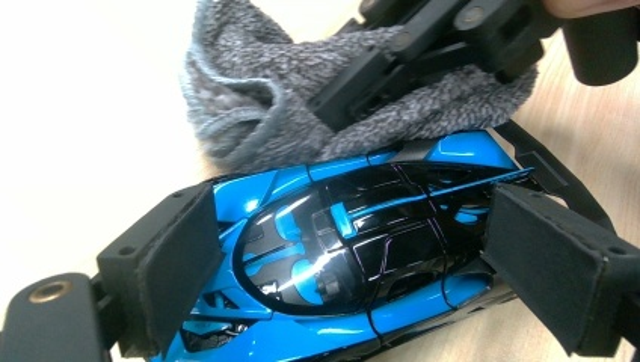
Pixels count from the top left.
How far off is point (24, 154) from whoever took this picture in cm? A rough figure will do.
14 centimeters.
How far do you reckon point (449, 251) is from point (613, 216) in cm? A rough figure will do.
Estimated: 11 centimeters.
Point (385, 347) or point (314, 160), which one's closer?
Point (385, 347).
